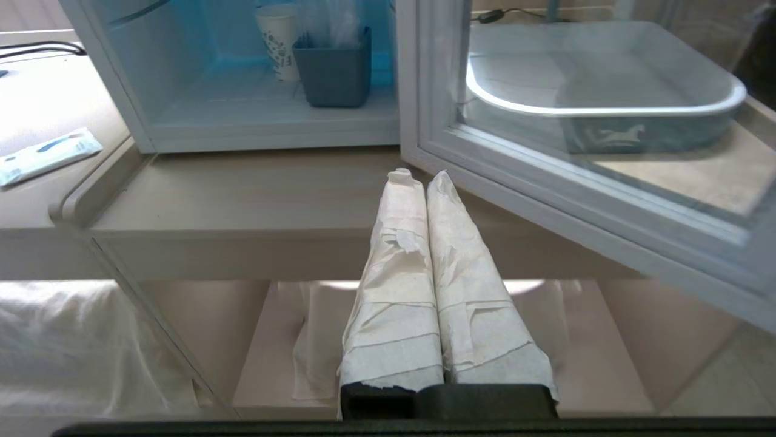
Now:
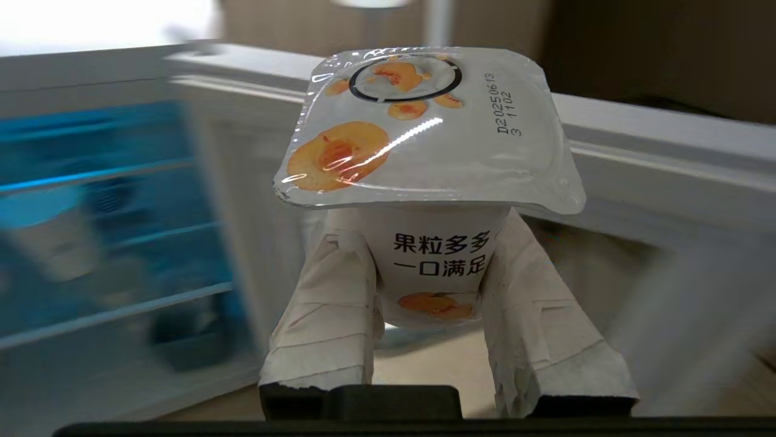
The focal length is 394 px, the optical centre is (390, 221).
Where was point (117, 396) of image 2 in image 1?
[260, 113]
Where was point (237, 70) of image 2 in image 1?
out of view
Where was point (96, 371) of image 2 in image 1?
[248, 98]
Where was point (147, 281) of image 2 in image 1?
out of view
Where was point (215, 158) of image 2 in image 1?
out of view
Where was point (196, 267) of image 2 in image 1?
out of view
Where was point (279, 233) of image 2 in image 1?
out of view
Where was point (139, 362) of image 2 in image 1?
[283, 98]
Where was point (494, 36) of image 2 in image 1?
out of view
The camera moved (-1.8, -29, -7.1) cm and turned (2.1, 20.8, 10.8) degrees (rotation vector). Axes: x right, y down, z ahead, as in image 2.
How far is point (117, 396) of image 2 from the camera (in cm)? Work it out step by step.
In image 1: (260, 113)
Lens distortion: small
Corrected for the turn = (260, 113) rotated by (-2.1, -20.8, -10.8) degrees = (51, 153)
Shift in y = 153 - 396 = -243 px
Pixels from centre = 153 - 221 = -68 px
Depth = (focal length * move down - pixels from centre * move ahead) / shift = (394 * (-29) - (-68) * (-7.1)) / (-243) = (-11426 - 482.8) / (-243) = -11908.8 / (-243) = 49.0 cm
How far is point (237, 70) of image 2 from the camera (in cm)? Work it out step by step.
In image 1: out of view, so can't triangulate
Depth by eye ≈ 23.6 cm
